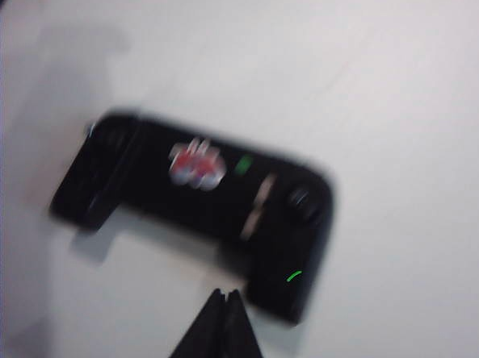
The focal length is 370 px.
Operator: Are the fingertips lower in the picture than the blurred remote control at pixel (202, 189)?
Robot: Yes.
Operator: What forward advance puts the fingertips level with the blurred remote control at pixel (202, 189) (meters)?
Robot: 0.164 m.
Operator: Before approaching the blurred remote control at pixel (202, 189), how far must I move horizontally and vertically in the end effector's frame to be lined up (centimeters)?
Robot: 4.0 cm to the left, 8.2 cm down.
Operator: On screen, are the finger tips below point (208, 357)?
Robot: No.
